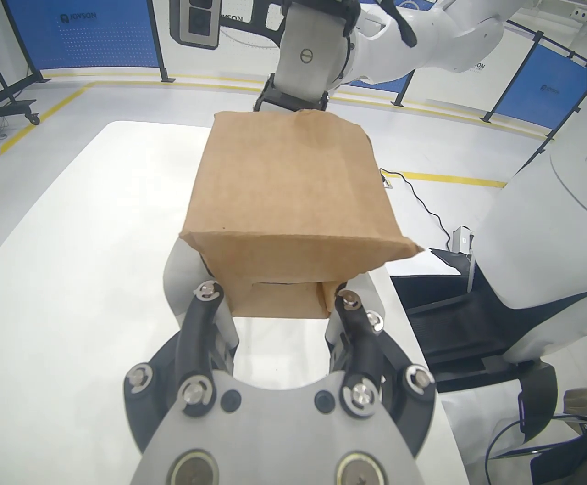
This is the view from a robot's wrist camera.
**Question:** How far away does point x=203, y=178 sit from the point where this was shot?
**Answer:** 82 mm

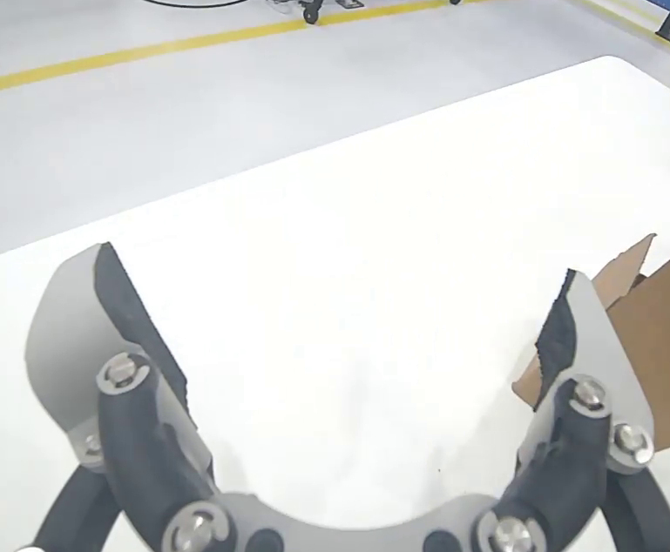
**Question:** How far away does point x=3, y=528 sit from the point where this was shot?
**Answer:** 199 mm

